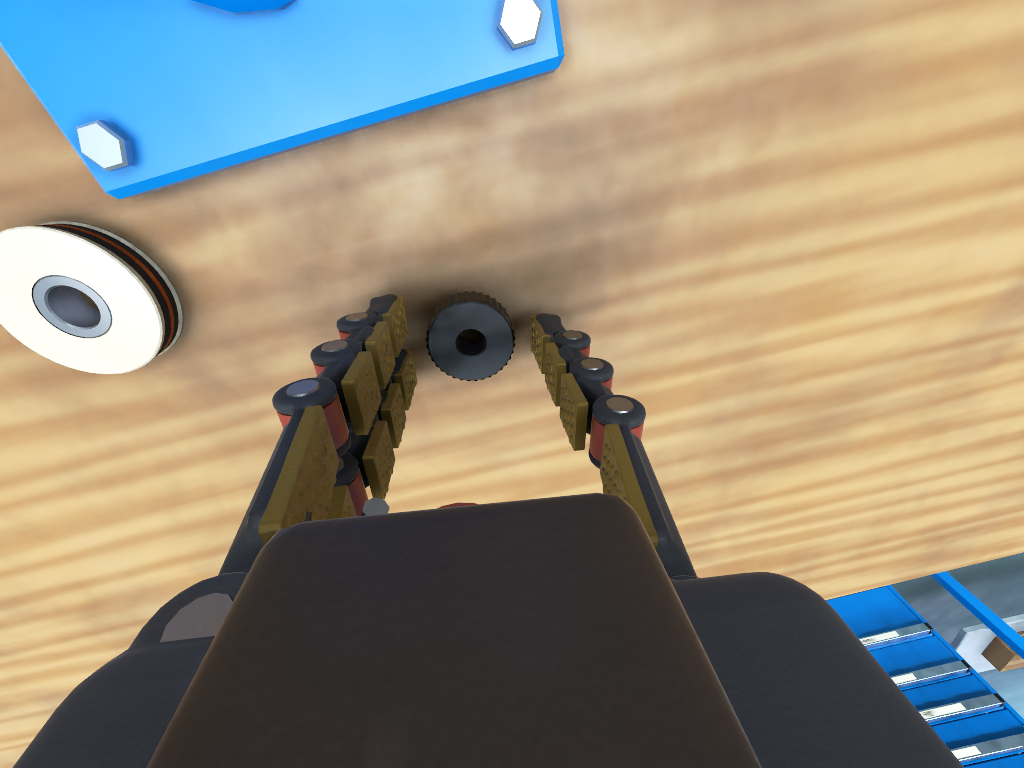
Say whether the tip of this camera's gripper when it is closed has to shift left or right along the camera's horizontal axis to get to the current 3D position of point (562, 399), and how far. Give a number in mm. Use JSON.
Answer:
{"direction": "right", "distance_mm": 34}

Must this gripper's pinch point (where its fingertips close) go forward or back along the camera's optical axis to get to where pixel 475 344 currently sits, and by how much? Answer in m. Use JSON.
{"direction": "forward", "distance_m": 0.022}

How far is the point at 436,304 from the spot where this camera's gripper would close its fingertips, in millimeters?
36

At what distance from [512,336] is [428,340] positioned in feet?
0.12

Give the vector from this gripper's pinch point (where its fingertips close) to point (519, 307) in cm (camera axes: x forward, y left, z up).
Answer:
(2.3, -2.1, 2.5)

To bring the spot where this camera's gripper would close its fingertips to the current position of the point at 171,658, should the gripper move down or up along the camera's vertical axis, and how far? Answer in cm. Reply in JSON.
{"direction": "down", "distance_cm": 4.3}

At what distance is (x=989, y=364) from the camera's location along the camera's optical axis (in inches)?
9.39

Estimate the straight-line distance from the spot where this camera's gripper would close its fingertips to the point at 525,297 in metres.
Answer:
0.04

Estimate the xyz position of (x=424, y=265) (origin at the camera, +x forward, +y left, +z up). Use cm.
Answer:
(17.6, 3.9, 5.3)

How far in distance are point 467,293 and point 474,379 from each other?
0.129 feet

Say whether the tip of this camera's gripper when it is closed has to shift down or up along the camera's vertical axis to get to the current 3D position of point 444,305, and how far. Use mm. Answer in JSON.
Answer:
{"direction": "up", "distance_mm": 21}

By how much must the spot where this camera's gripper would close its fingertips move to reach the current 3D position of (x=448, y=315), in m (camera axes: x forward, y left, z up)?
(0.000, 0.010, 0.017)

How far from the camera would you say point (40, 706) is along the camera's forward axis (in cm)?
31.6

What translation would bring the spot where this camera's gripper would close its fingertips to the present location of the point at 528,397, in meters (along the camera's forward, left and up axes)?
(0.049, -0.026, -0.020)

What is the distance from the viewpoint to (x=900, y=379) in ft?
0.78

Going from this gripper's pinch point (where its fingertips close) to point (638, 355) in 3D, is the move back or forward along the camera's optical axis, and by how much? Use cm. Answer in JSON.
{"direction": "forward", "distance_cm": 4.3}

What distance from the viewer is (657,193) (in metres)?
0.17

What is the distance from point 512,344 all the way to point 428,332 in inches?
1.47

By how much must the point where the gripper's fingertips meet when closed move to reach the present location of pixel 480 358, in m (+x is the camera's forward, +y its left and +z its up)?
(0.012, -0.003, -0.001)

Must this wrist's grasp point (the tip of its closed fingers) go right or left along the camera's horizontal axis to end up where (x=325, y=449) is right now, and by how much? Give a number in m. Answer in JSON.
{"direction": "left", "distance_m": 0.026}
